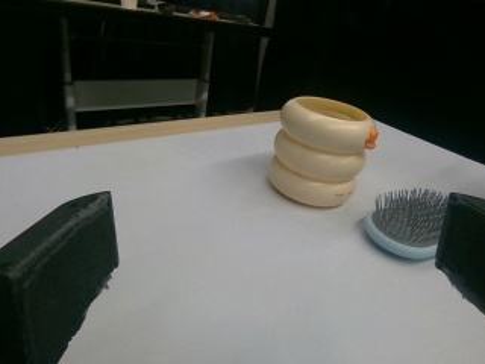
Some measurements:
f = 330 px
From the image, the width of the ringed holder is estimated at 0.096 m.
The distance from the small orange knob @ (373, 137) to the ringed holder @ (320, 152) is 0.056 m.
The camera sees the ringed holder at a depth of 0.330 m.
